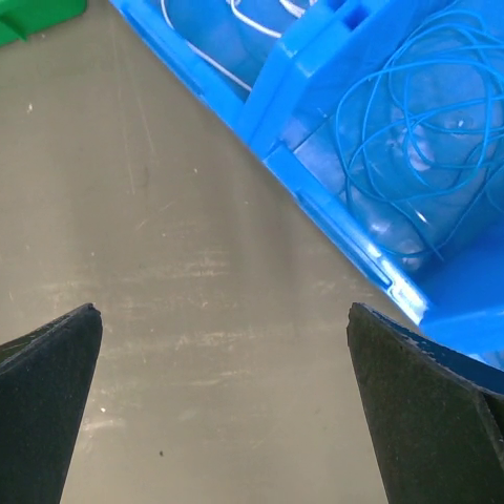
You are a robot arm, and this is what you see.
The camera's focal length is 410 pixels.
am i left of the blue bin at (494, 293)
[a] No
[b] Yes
[b]

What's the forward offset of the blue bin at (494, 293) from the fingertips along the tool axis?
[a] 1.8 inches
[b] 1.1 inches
[b]

